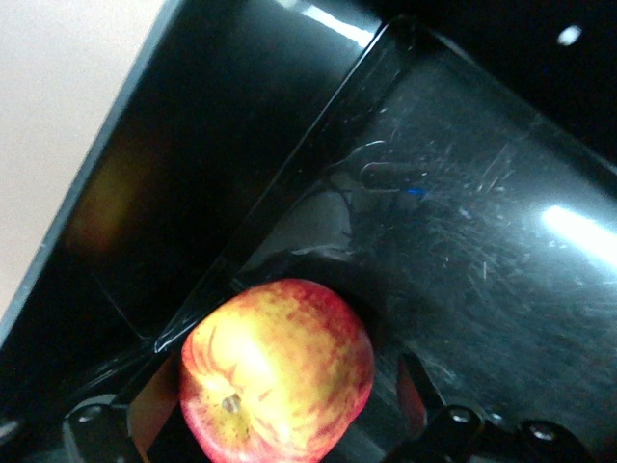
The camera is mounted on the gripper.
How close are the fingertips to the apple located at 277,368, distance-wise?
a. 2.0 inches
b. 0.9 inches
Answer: a
